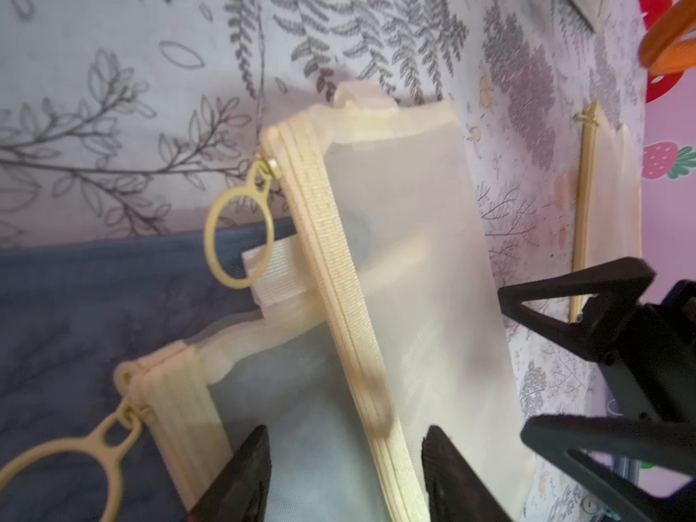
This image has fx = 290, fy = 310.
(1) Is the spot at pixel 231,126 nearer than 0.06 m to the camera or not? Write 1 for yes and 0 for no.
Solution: 0
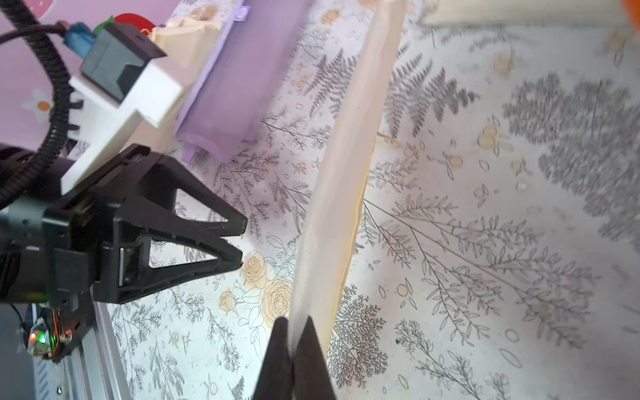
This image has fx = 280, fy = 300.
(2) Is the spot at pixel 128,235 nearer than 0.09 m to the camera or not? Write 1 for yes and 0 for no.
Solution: 0
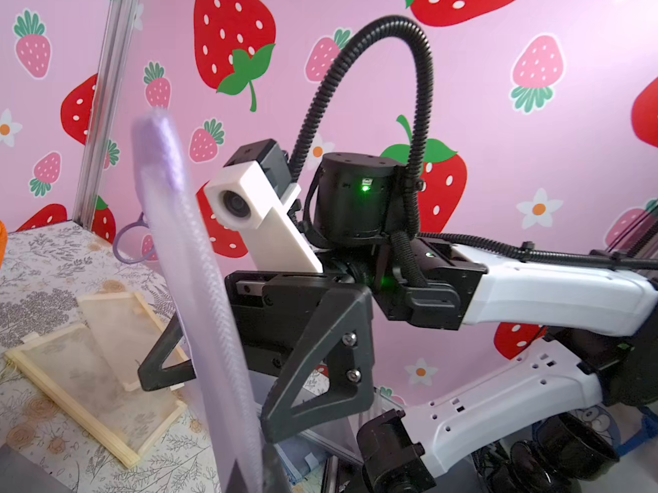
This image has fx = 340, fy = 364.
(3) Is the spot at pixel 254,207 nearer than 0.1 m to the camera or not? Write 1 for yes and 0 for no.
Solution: 0
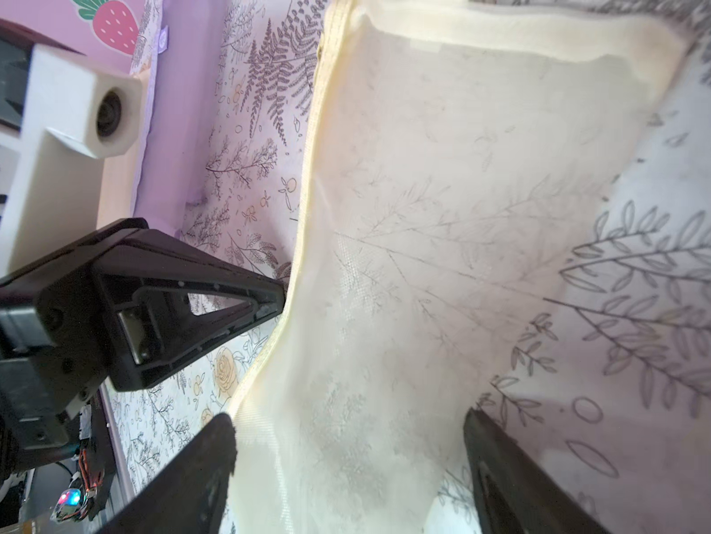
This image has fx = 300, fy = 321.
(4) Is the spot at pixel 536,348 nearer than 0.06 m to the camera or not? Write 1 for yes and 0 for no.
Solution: 0
